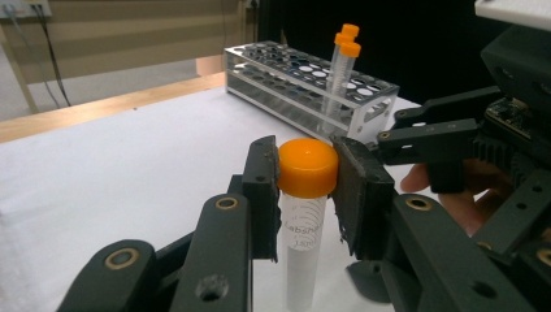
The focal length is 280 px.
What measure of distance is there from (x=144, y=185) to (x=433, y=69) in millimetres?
997

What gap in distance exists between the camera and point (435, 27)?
0.900 metres

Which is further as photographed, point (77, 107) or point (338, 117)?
point (77, 107)

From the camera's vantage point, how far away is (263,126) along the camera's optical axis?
0.399 meters

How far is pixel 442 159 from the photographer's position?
158mm

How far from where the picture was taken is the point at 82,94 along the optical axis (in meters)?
1.893

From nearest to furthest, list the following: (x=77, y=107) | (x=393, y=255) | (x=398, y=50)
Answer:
(x=393, y=255) → (x=77, y=107) → (x=398, y=50)

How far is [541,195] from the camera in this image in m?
0.109

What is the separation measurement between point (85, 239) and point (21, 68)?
1395 mm

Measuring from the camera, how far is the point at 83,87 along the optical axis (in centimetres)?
196.0

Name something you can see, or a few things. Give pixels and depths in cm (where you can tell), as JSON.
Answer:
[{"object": "clear tube", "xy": [302, 239]}, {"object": "orange cap", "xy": [309, 168], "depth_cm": 9.4}]

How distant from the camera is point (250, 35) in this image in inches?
70.41

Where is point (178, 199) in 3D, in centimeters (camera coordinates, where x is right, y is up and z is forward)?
(-9.4, -4.2, 27.3)

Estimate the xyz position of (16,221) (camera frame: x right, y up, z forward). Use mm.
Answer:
(-218, -55, 236)

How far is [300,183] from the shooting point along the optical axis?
95mm

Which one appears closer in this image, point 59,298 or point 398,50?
point 59,298

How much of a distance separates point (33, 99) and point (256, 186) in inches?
65.09

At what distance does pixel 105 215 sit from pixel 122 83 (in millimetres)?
2139
